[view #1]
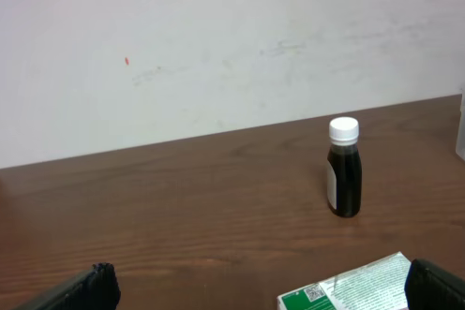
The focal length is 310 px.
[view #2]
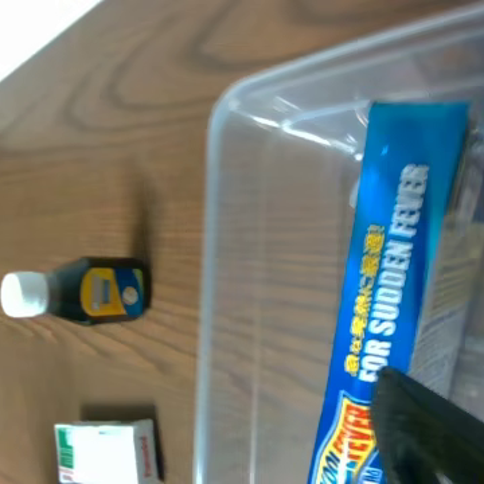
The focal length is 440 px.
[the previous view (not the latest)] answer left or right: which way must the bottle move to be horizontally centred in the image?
Left.
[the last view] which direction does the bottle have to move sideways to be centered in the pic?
Right.
